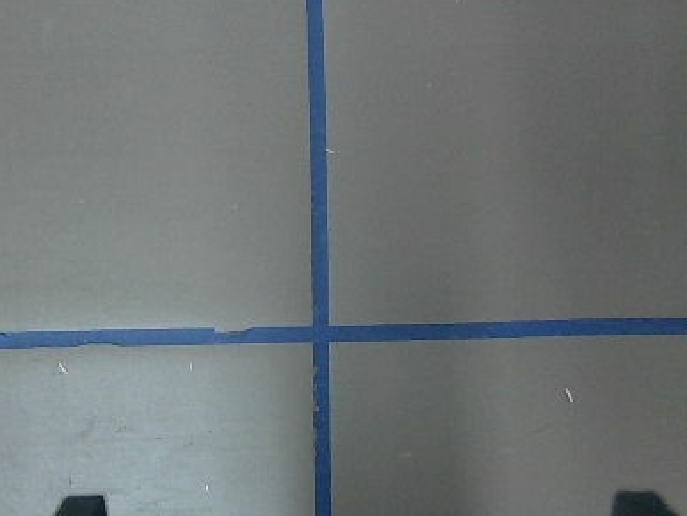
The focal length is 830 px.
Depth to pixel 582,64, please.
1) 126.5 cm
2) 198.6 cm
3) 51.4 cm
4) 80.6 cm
3
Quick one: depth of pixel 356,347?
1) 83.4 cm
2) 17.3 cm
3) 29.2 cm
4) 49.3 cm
4
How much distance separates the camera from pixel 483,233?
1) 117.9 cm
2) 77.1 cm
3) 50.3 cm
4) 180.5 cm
3
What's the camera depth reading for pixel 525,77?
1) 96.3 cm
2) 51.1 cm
2
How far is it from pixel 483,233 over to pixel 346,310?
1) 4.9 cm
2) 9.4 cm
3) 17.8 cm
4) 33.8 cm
2
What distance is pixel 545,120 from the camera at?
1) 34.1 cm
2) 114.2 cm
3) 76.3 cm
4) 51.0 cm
4
